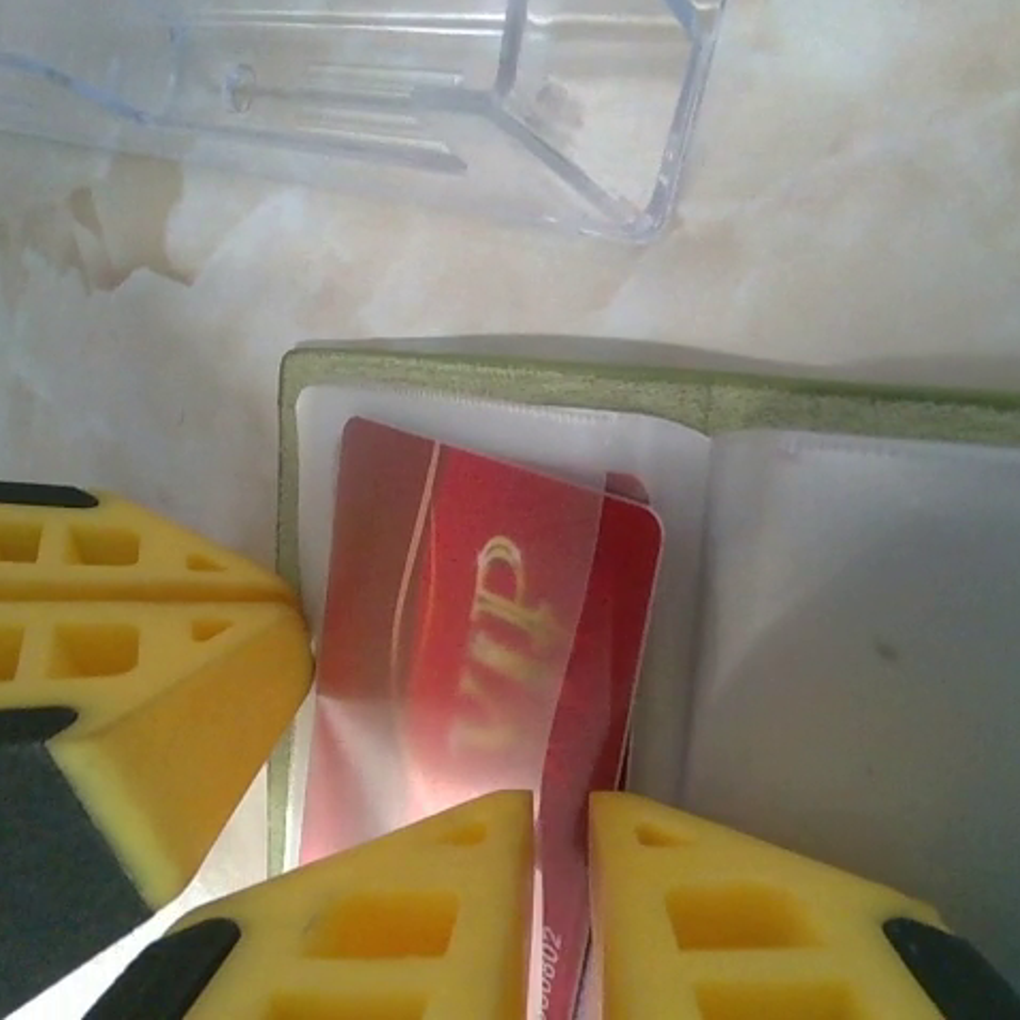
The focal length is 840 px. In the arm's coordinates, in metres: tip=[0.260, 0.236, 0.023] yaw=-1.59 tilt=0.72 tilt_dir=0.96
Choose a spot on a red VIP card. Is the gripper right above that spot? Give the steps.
Red VIP card: at (489, 583)
Spot straight below the gripper: (592, 816)
Gap right in the picture ≈ -0.016 m
Gap up in the picture ≈ 0.027 m
Picture right, in the arm's axes = (cos(yaw), sin(yaw)) = (cos(-1.59), sin(-1.59)) = (-0.019, -1.000)
Picture up, in the arm's axes = (-sin(yaw), cos(yaw)) = (1.000, -0.019)
Move = gap right × picture right + gap up × picture up = -0.016 × (-0.019, -1.000) + 0.027 × (1.000, -0.019) = (0.027, 0.015) m
New position = tip + move = (0.260, 0.236) + (0.027, 0.015) = (0.287, 0.251) m
Distance to move = √(0.027² + 0.015²) = 0.031 m
Lined up (within 0.02 m)? 0.031 ≥ 0.02, so no
